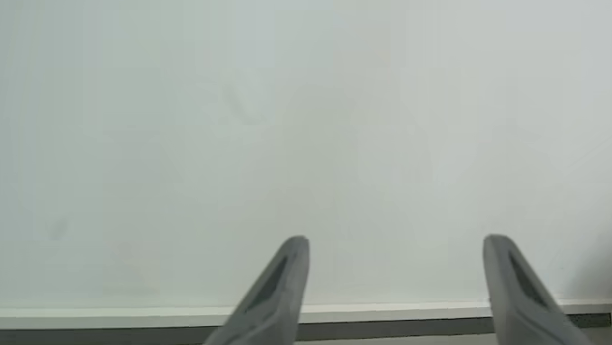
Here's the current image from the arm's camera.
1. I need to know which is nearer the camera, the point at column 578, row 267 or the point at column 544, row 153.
point at column 544, row 153
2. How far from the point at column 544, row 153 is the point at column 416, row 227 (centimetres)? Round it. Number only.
20
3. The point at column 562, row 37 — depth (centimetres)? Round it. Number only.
47
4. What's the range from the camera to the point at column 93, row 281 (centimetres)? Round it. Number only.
59
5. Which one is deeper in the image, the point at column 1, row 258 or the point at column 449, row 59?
point at column 1, row 258
